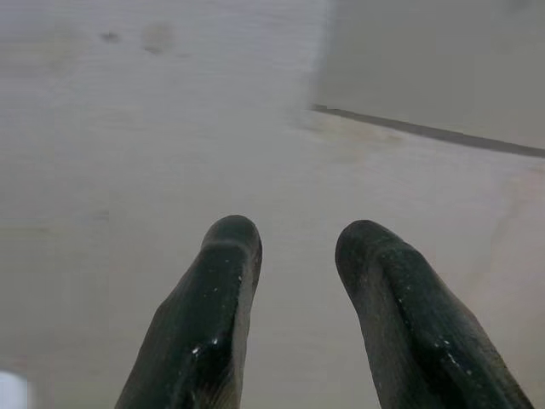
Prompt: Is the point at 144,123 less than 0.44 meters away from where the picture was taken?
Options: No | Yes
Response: Yes

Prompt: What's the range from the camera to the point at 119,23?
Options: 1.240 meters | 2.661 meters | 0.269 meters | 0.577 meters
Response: 0.269 meters

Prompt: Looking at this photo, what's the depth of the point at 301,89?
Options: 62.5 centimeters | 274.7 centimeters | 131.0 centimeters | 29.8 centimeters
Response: 29.8 centimeters

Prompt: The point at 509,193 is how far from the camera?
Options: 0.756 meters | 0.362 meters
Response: 0.362 meters

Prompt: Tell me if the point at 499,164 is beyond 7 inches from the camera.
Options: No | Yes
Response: Yes

